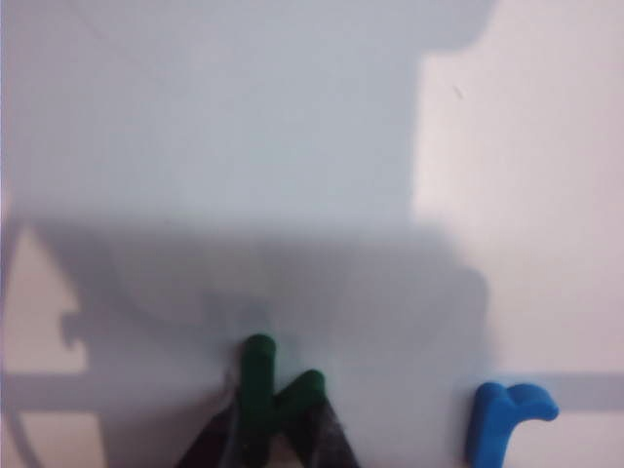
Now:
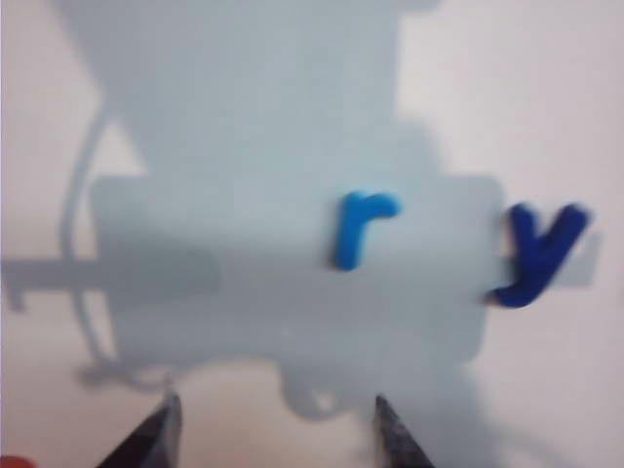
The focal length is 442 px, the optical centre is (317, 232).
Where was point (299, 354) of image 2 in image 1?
out of view
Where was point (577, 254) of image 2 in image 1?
out of view
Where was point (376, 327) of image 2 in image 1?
out of view
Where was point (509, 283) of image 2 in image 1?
out of view
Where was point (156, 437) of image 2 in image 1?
on the gripper
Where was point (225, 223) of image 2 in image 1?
hidden
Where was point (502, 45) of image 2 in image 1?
out of view
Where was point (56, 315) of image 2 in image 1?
out of view
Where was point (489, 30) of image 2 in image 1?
out of view
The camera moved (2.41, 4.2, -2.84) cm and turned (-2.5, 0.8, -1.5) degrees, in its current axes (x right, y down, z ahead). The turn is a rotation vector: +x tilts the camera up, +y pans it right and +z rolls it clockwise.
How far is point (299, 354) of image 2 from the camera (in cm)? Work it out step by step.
Match in image 1: out of view, so can't triangulate
Depth ≈ 14.9 cm
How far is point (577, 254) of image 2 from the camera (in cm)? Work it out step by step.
Match in image 1: out of view, so can't triangulate
Depth ≈ 14.0 cm
